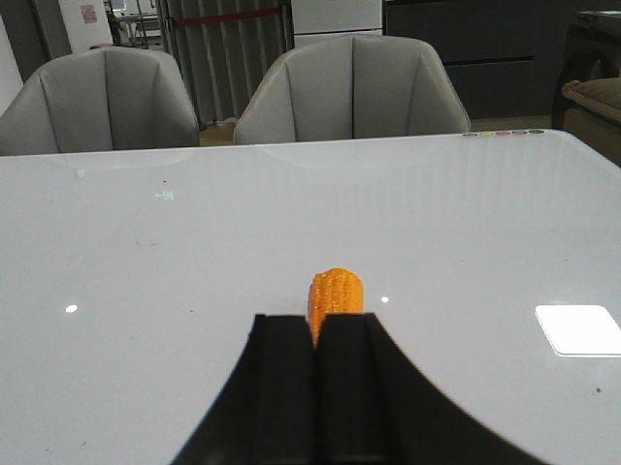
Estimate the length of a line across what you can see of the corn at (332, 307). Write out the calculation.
True span: about 4.4 cm
Endpoints: (308, 307), (363, 307)
Apparent span = 363 - 308 = 55 px
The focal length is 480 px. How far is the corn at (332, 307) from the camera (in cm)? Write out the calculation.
Distance = focal length * true span / apparent span = 480 * 4.4 / 55 = 38.4 cm
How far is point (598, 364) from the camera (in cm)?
35.1
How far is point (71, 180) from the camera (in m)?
0.816
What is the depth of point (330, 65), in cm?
103.0
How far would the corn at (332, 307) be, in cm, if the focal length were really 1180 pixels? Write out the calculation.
Distance = focal length * true span / apparent span = 1180 * 4.4 / 55 = 94.4 cm
